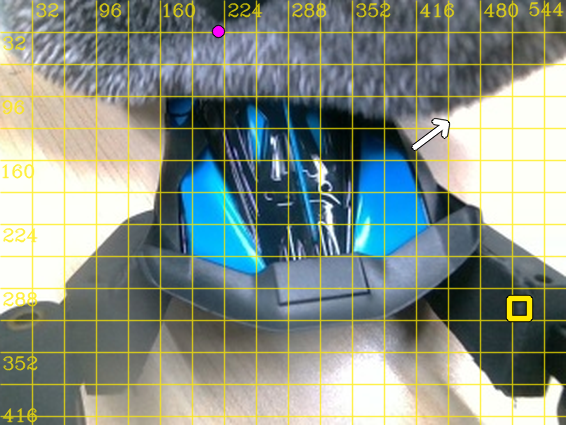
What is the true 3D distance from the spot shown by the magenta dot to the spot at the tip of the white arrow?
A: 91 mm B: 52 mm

A

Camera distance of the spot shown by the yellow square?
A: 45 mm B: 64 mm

B

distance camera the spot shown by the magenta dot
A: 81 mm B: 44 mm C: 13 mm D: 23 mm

A

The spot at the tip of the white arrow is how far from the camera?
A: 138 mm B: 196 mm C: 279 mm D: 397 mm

A

